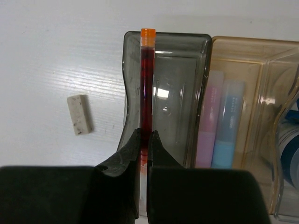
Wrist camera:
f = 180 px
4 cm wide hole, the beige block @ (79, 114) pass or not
Yes
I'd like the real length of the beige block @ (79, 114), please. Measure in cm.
About 5.3 cm.
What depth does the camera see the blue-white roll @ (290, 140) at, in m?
Roughly 0.179 m.
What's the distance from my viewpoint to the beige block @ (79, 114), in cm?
It's about 24.6 cm away.
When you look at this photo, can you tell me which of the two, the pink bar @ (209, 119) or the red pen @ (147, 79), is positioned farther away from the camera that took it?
The pink bar is deeper.
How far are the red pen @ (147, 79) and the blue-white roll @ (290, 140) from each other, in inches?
Roughly 6.2 in in a straight line.
